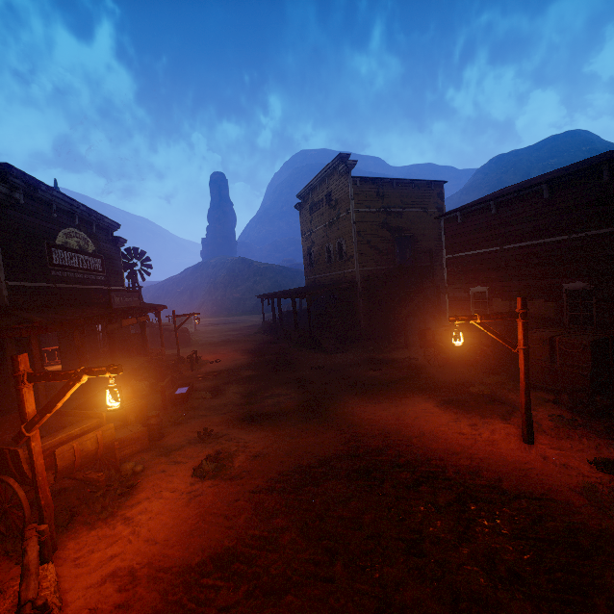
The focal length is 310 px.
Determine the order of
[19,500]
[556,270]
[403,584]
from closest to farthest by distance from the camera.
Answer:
[403,584]
[19,500]
[556,270]

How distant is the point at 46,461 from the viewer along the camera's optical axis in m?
5.97

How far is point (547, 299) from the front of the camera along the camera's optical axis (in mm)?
11820

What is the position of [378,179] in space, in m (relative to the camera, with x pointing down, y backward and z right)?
(-8.83, -21.33, 4.97)

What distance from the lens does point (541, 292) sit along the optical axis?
11992 mm

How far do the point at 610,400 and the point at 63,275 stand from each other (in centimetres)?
1978

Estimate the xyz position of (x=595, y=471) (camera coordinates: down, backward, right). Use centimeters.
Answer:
(319, -598, 560)

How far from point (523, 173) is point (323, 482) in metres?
94.2

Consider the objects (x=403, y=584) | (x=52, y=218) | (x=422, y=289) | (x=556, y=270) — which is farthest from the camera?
(x=422, y=289)

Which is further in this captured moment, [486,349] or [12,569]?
[486,349]

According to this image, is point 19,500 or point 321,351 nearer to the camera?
point 19,500

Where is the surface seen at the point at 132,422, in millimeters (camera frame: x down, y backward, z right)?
(3352, -8898, -5047)

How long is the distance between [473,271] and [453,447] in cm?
1007

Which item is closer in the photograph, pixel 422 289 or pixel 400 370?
pixel 400 370

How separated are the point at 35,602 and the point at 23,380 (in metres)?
2.96

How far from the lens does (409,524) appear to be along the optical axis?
510 cm

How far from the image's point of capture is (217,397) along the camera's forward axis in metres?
12.3

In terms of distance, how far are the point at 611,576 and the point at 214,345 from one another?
24791 millimetres

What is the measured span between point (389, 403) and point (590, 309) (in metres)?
16.6

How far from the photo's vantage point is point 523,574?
4.10 metres

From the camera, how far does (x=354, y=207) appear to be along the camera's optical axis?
20751 mm

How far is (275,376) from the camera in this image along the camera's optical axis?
14.6 metres

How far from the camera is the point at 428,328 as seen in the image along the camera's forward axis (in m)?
15.2
